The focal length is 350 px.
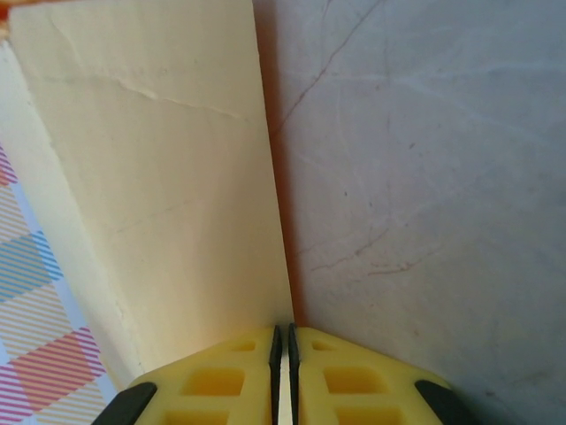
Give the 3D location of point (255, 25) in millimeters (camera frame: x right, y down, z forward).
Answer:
(-4, -35, 65)

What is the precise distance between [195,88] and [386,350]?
65 mm

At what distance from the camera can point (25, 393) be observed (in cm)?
51.5

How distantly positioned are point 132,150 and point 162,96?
12mm

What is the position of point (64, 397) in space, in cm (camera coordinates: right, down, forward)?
(-33.6, 28.7, 53.9)

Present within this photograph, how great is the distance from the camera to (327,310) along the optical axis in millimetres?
84

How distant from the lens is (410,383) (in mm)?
60

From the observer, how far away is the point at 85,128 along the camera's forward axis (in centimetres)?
6.1

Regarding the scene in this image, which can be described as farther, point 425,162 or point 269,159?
point 269,159

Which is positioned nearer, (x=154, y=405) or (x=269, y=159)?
(x=154, y=405)

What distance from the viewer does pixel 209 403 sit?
57mm

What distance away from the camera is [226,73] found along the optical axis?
0.066 m

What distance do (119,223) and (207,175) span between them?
0.020 m

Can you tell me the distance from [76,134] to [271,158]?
37 millimetres

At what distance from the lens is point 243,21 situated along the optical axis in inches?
2.51

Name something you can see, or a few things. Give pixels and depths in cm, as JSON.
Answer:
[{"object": "box", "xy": [160, 177], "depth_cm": 6.8}]

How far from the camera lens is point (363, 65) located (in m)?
0.053

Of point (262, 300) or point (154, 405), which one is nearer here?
point (154, 405)
